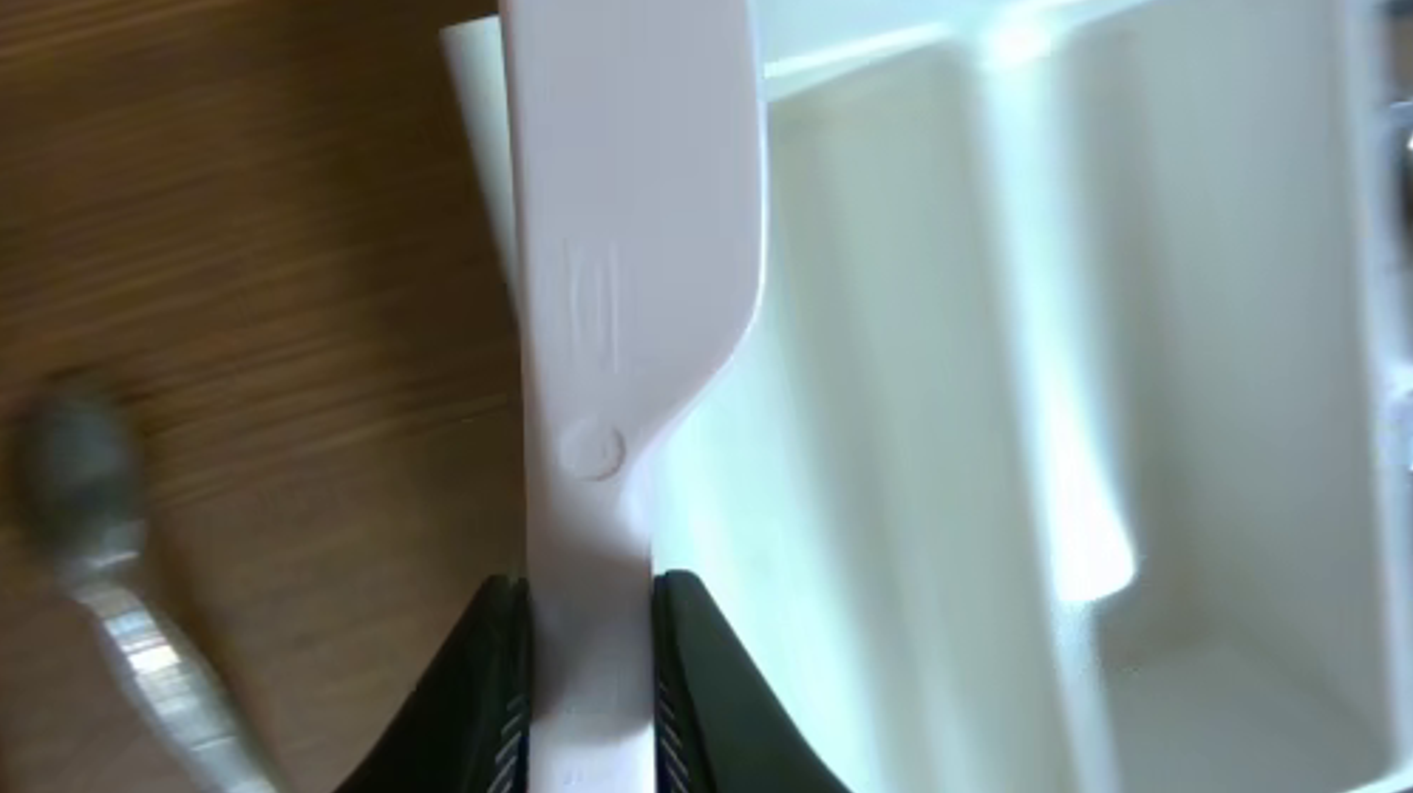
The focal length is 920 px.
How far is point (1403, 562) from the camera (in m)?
0.212
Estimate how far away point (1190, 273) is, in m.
0.229
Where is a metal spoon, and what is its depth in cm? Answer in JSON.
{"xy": [77, 448], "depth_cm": 20.7}
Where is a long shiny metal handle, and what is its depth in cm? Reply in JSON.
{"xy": [154, 658], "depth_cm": 21.7}
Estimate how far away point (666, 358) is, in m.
0.085
